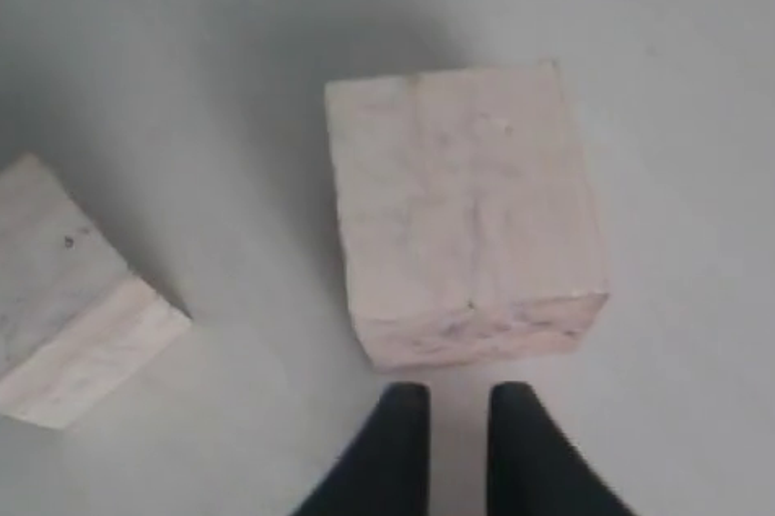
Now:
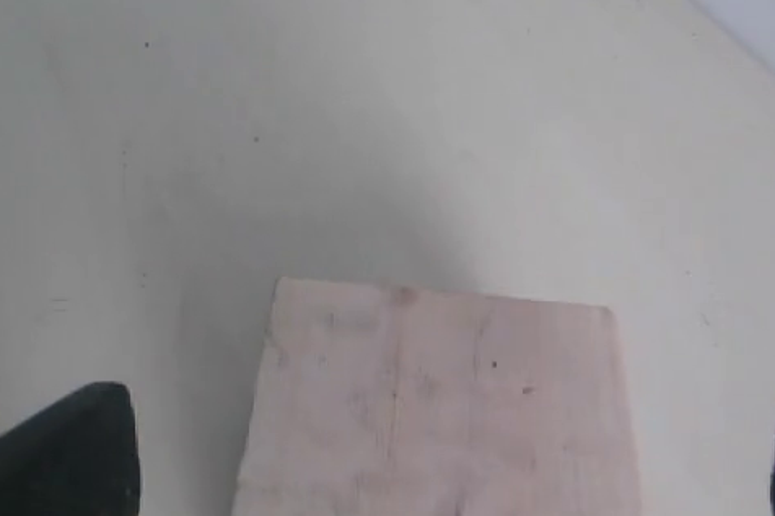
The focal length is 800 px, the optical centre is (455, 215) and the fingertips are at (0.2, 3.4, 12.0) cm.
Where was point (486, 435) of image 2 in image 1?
[485, 163]
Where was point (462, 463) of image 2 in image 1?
[473, 182]
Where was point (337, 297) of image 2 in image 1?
[369, 91]
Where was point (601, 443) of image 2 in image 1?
[560, 154]
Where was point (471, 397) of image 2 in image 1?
[471, 141]
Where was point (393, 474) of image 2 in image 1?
[431, 196]
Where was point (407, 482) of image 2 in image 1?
[441, 199]
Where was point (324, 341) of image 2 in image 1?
[367, 121]
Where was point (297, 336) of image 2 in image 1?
[348, 121]
